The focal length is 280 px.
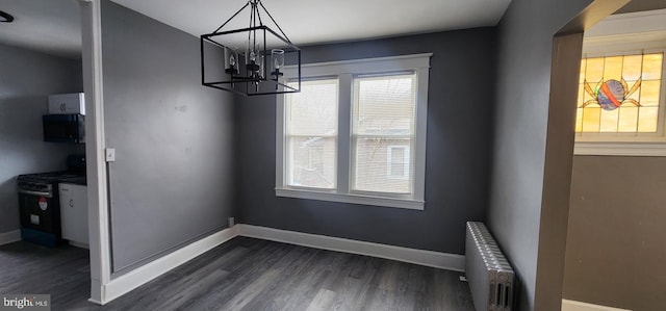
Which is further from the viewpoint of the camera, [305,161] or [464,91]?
[305,161]

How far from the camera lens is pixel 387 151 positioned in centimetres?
330

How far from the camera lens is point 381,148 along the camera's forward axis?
3.32 meters

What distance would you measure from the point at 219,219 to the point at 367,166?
82.2 inches

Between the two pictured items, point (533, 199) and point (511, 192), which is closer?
point (533, 199)

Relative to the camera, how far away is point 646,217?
6.91 feet

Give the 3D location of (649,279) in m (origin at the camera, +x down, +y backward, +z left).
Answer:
(0.94, -2.13, -2.41)

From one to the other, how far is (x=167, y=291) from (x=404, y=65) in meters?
3.28

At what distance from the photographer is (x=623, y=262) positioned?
7.14 feet

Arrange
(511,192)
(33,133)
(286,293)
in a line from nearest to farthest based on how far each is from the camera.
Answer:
(511,192) → (286,293) → (33,133)

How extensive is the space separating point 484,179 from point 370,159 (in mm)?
1232

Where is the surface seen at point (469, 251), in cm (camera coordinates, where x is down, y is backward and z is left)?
(91, -268, -131)

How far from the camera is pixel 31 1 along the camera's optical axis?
246cm

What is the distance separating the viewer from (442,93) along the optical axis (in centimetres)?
304

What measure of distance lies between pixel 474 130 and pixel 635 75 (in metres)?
1.21

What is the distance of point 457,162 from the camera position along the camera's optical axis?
3037mm

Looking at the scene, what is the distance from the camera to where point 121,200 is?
2512 millimetres

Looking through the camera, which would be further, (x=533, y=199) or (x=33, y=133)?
(x=33, y=133)

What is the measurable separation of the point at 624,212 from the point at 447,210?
1.36 metres

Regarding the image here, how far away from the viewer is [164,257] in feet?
9.66

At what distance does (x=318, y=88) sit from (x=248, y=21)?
111 cm

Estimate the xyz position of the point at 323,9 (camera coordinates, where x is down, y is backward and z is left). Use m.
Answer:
(-1.31, -2.52, 0.09)

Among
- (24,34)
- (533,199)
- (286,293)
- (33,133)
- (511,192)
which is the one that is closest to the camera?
(533,199)
